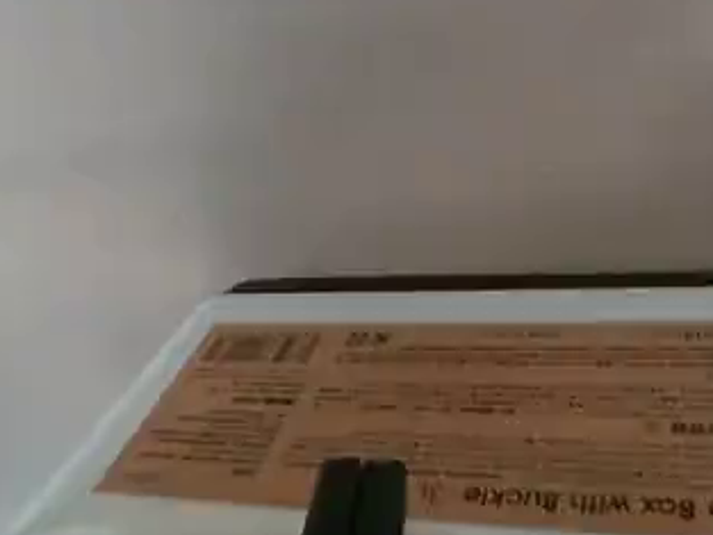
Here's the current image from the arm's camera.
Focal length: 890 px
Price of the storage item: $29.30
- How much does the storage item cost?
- $29.30
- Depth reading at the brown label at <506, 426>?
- approximately 7.2 inches
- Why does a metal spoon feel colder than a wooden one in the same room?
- Metal conducts heat away from your hand faster than wood does.
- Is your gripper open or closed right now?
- It looks closed.
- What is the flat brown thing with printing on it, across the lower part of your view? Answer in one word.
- Label
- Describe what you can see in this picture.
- A white surface with a brown printed label sits against a plain grey wall, with dark gripper fingers at the bottom of the view.
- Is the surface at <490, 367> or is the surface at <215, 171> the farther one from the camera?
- the surface at <215, 171>
